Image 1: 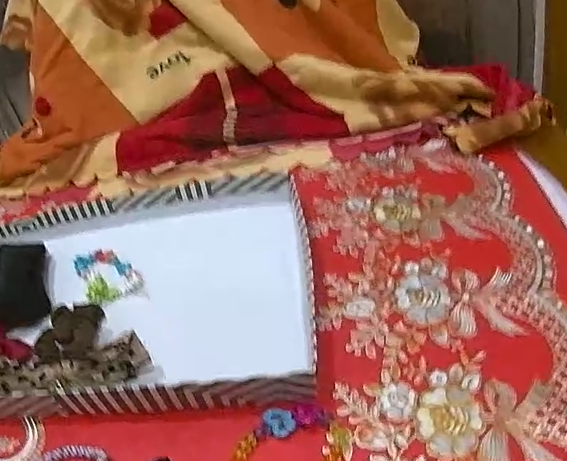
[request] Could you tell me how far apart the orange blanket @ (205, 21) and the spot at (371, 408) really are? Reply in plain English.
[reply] Around 500 mm.
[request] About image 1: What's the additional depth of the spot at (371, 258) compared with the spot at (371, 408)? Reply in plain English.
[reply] Something like 110 mm.
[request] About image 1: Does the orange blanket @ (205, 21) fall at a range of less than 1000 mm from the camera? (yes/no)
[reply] yes
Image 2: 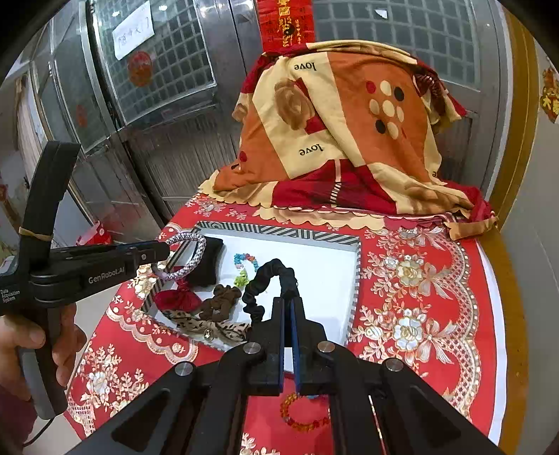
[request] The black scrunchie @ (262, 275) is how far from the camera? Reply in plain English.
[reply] I'd say 150 mm.
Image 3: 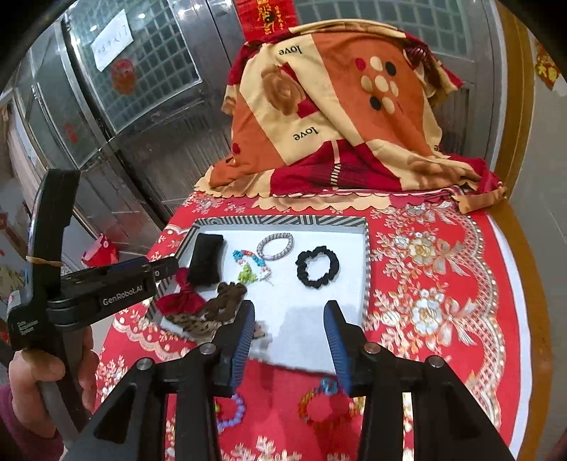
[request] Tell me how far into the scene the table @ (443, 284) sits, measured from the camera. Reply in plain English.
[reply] About 255 mm.
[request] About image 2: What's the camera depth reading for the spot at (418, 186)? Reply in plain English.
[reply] 387 mm, roughly.
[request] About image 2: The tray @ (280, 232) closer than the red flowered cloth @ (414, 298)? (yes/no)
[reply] no
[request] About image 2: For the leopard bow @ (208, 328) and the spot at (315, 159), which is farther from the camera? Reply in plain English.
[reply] The spot at (315, 159) is more distant.
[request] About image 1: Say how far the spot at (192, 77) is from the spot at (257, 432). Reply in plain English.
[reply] Close to 469 mm.
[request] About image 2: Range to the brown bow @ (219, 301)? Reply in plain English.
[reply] 307 mm or so.
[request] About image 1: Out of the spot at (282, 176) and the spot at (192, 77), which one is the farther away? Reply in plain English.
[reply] The farther one is the spot at (192, 77).
